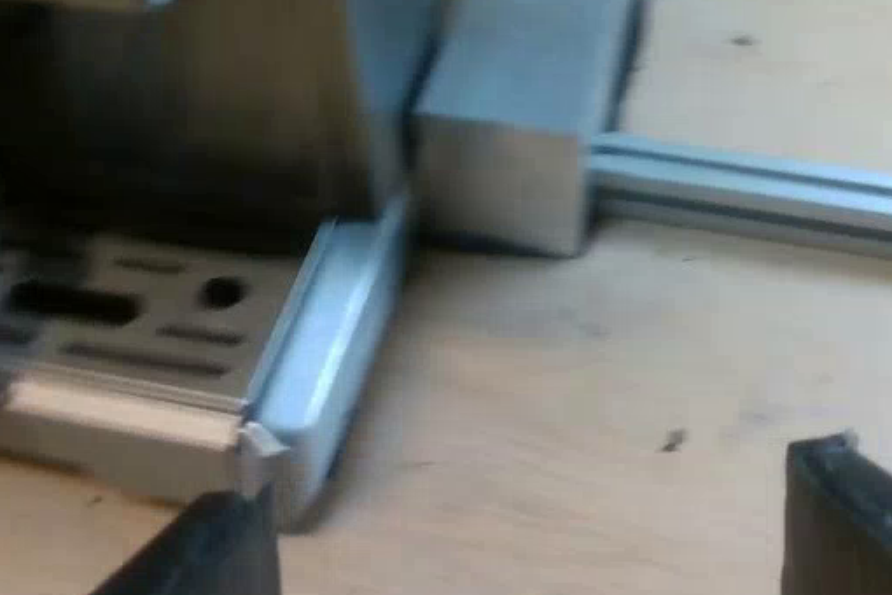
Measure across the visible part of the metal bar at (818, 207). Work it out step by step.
Real size ≈ 3.8 cm
Endpoints: (813, 244), (825, 166)
Apparent size = √((825 - 813)² + (244 - 166)²) = 79 px
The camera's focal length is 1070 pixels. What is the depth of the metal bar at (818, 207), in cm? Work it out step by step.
Depth = focal length · real size / apparent size = 1070 · 3.8 / 79 = 51.5 cm
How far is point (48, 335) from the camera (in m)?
0.42
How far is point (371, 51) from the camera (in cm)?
42.5
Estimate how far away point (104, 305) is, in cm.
43.7
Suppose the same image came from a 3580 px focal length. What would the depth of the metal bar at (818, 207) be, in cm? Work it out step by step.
Depth = focal length · real size / apparent size = 3580 · 3.8 / 79 = 172.2 cm
